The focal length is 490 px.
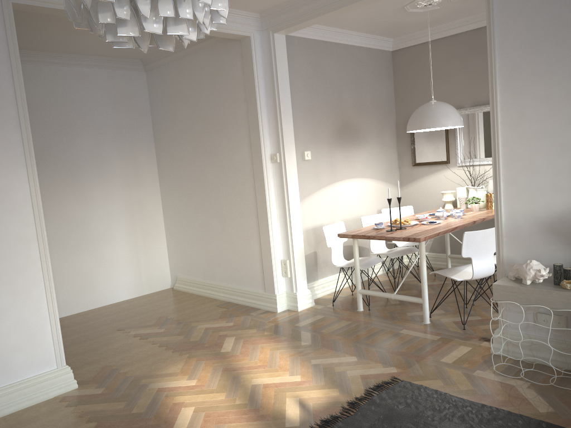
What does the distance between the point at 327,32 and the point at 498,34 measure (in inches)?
94.3

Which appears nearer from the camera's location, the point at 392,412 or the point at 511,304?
the point at 392,412

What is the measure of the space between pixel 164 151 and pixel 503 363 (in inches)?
170

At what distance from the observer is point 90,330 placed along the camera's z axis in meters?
4.78

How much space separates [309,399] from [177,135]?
3.66m

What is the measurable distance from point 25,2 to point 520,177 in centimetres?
339

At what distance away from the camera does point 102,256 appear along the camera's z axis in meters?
5.64

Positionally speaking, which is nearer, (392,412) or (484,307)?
(392,412)

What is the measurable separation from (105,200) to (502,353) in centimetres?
436

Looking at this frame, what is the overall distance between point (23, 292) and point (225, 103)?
262 cm

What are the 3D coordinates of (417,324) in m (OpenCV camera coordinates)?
(1.10, 0.86, 4.11)

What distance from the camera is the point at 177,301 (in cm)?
556

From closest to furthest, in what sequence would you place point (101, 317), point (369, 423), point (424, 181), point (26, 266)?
point (369, 423), point (26, 266), point (101, 317), point (424, 181)

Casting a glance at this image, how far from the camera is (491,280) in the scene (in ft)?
17.2

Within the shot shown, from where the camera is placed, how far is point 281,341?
401 centimetres

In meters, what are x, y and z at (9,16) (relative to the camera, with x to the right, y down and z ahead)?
(-1.76, -1.31, 3.15)

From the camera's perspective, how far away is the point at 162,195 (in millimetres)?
6107

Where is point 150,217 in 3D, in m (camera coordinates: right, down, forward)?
(-1.65, -0.05, 6.05)

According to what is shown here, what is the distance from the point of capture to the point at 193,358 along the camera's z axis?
12.5 feet

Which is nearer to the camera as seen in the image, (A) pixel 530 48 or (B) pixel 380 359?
(A) pixel 530 48

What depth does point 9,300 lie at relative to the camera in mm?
3198

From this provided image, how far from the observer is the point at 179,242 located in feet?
19.6

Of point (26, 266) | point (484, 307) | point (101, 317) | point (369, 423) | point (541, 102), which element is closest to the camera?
point (369, 423)
